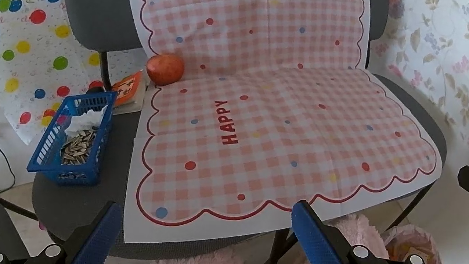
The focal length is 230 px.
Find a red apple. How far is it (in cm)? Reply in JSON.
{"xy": [165, 69], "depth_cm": 44.6}
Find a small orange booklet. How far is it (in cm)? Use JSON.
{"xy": [127, 90], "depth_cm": 41.8}
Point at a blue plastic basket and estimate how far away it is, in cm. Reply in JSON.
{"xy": [71, 138], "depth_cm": 32.4}
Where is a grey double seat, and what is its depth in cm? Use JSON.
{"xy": [75, 211], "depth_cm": 26.5}
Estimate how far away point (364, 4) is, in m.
0.39
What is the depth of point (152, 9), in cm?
39.6
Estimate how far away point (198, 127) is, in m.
0.36
